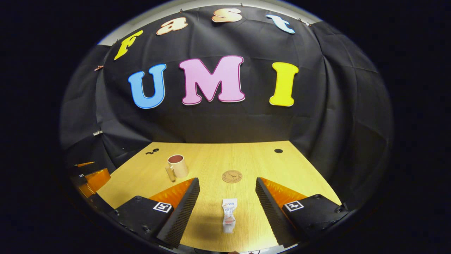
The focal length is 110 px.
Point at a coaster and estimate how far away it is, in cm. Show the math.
Location: (232, 176)
Opposite edges: (221, 176), (242, 176)
Apparent size = 242 - 221 = 21 px
Actual size ≈ 9.0 cm
Depth = focal length × actual size / apparent size = 110 × 9.0 / 21 = 47.1 cm
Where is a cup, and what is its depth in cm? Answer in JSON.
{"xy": [177, 167], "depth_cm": 42.5}
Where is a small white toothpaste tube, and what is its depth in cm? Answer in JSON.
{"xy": [229, 215], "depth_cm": 25.4}
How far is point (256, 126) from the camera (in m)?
0.71
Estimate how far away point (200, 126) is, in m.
0.72
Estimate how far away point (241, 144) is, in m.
0.78
